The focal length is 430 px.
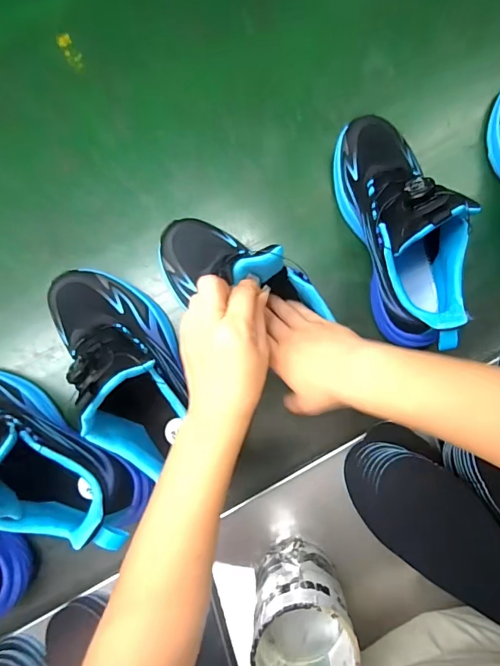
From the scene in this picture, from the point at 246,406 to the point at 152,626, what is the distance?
0.145m

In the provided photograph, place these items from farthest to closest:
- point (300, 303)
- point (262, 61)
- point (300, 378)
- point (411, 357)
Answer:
point (262, 61), point (300, 303), point (300, 378), point (411, 357)

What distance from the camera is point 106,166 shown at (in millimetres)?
510

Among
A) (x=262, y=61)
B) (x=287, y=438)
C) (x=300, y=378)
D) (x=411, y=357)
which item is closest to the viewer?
(x=411, y=357)

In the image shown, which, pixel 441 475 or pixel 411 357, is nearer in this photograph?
pixel 411 357

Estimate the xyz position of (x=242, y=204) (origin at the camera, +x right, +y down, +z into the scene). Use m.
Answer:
(-0.006, -0.148, 0.503)

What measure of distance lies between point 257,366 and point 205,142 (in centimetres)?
30.8

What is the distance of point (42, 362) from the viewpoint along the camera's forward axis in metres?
0.501

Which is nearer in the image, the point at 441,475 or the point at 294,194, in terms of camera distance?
the point at 441,475

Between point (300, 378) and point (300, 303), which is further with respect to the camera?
point (300, 303)

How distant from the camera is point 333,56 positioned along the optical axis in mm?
511

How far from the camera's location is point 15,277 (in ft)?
1.652

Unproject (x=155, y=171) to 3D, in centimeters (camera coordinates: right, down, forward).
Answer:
(-10.5, -18.3, 50.6)

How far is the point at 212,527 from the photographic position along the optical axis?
0.295 metres

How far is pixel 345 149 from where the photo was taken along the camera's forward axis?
0.453m

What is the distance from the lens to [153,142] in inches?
19.88

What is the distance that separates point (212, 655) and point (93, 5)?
73.8 cm

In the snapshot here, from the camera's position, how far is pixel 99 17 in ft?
1.783

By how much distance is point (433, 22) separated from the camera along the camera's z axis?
50.1 cm

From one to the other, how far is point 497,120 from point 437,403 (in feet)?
1.263

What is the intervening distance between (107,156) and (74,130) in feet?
0.154

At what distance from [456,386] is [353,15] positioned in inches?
18.97

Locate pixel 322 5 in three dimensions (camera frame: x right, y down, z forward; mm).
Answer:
(90, -390, 516)
